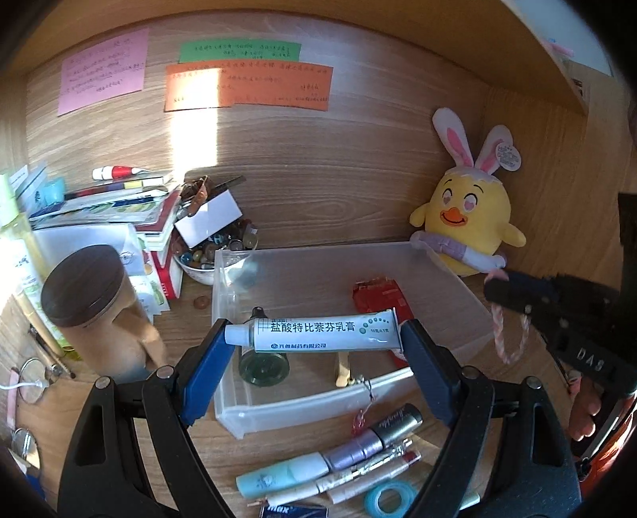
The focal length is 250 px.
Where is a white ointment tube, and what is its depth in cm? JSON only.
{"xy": [318, 330], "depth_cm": 10.3}
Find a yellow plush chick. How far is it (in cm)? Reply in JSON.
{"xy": [470, 222], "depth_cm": 30.6}
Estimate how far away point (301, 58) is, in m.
0.23
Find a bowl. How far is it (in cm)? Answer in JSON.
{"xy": [207, 259], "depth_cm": 25.2}
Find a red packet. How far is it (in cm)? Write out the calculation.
Pixel: (380, 295)
Opposite edges: (353, 289), (408, 305)
Apparent size = √((408 - 353)² + (305 - 289)²) = 57 px
Physical size ≈ 7.0 cm
Depth = focal length · physical size / apparent size = 250 · 7.0 / 57 = 30.7 cm
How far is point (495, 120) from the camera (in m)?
0.31
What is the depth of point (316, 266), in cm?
27.2
